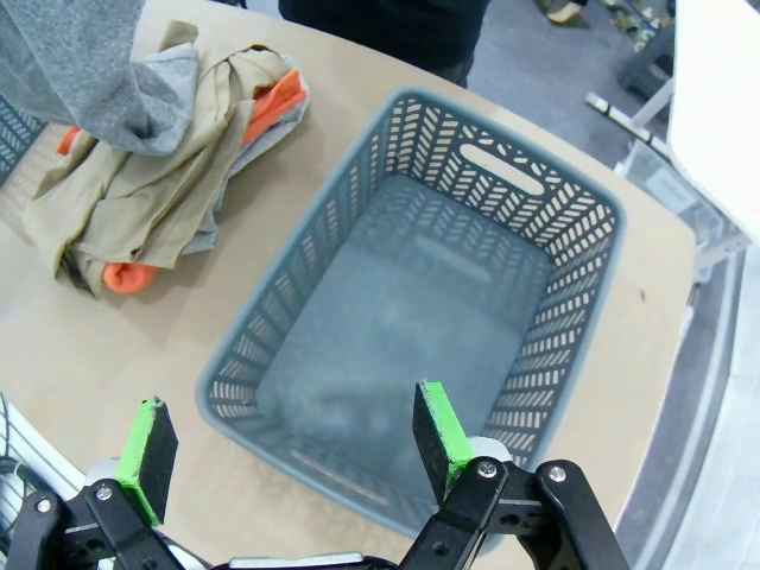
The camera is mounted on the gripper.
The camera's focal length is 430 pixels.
the basket near column 449, row 258 width (real) ... 8.8 in
